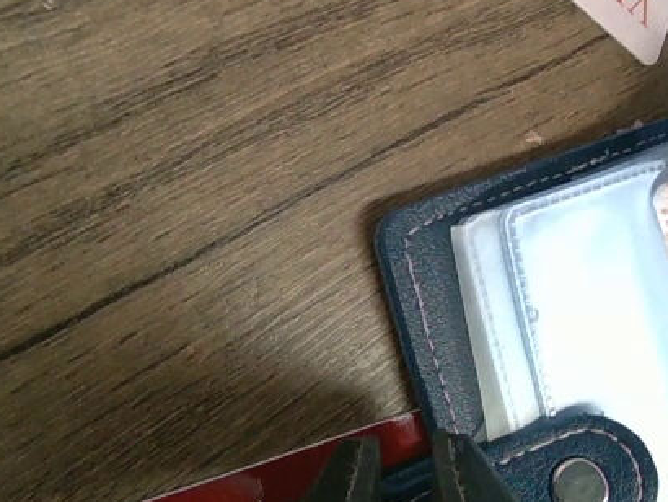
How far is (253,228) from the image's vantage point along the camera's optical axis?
0.302 ft

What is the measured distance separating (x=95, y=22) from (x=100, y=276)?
32mm

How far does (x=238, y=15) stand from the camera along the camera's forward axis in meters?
0.09

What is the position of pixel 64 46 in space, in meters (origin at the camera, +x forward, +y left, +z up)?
(0.082, 0.033, 0.025)

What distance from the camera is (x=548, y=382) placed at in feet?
0.33

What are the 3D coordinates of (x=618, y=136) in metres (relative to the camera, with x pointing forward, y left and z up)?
(0.113, -0.053, 0.021)

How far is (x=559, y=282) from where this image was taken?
101mm

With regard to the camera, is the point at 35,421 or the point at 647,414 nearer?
the point at 35,421

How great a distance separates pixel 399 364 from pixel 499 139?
4.2 centimetres

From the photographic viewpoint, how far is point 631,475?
99 millimetres

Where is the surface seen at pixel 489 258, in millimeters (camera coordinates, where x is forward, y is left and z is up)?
(99, -25, -1)

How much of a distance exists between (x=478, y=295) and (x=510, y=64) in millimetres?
42

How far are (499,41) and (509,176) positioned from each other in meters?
0.02

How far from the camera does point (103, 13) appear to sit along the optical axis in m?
0.08

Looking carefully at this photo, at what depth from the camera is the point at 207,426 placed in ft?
0.30

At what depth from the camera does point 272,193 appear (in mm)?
93

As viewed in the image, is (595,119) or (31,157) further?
(595,119)

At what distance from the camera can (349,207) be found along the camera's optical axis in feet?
0.32

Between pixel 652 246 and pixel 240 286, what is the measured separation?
0.230ft

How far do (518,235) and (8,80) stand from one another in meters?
0.07
